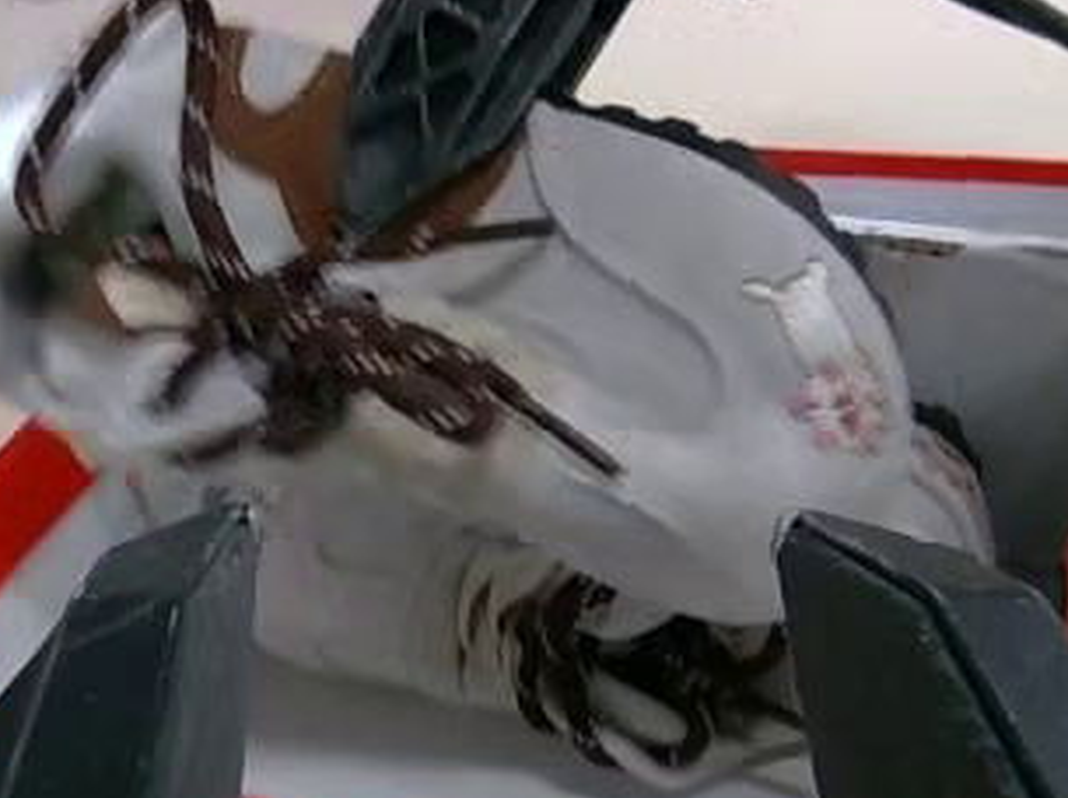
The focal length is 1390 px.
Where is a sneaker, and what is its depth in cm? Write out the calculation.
Pixel: (621, 355)
Opposite edges: (427, 507), (544, 107)
Apparent span = √((544 - 427)² + (507 - 107)²) = 417 px
Real span ≈ 5.9 cm
Depth = focal length · real span / apparent span = 1390 · 5.9 / 417 = 19.7 cm
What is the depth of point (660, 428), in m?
0.190
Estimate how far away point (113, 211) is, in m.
0.195
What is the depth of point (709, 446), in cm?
18.9
